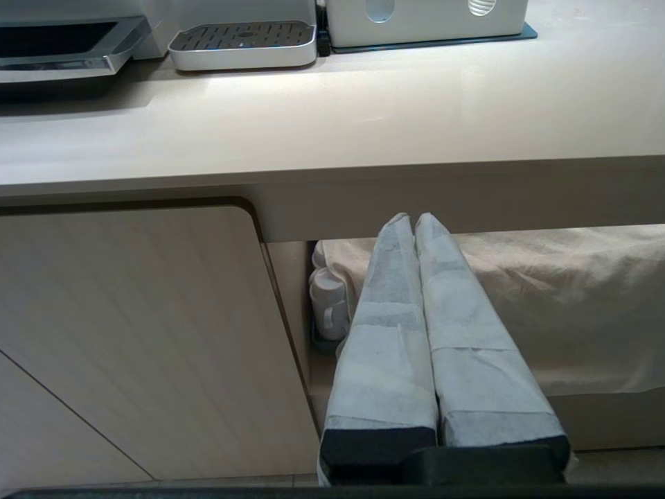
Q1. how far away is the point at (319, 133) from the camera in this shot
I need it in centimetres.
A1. Approximately 47.8 cm.

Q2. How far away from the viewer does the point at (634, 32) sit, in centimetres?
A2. 60.7 cm from the camera.

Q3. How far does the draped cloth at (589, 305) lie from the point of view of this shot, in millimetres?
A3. The depth is 724 mm.

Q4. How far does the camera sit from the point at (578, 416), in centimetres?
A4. Roughly 85.7 cm from the viewpoint.

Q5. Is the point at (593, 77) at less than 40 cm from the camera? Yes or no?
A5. no

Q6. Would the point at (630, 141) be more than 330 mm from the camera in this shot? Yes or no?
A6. yes

